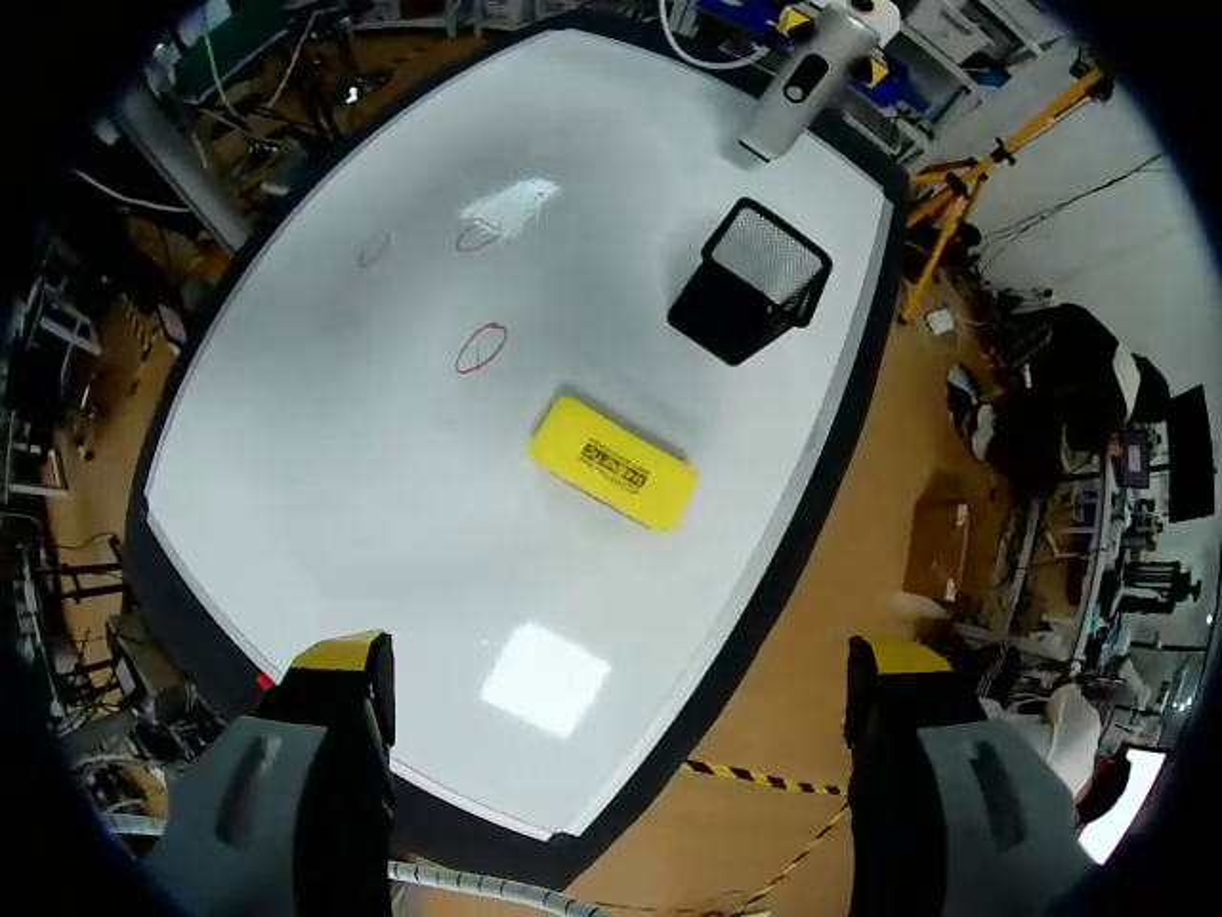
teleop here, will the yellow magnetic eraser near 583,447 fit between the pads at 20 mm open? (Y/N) N
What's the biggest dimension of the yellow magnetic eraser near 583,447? 111 mm
